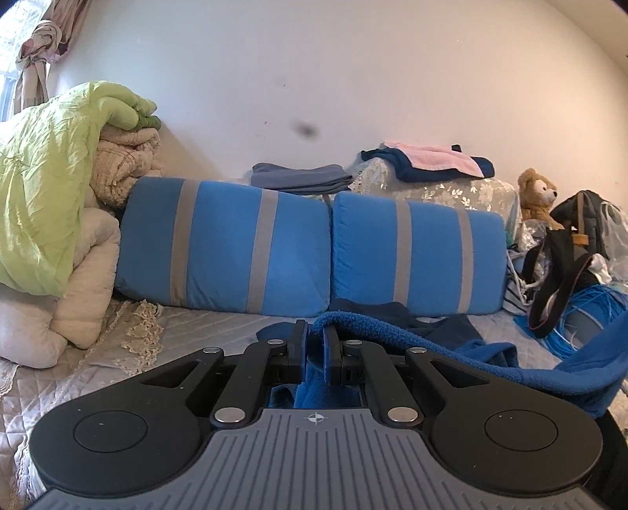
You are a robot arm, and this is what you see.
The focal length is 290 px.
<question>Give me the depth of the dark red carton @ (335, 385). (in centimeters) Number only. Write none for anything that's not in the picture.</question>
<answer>none</answer>
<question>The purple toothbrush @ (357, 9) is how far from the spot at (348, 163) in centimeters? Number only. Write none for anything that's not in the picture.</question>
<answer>none</answer>
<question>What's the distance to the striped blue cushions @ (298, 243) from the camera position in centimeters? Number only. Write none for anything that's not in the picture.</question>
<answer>69.1</answer>
